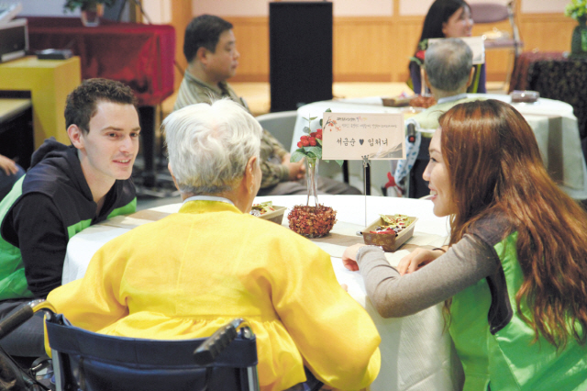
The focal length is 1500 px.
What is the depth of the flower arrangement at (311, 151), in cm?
387.2
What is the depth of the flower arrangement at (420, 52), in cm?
575.4
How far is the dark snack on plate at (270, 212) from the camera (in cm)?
392.9
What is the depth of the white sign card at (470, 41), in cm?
551.8
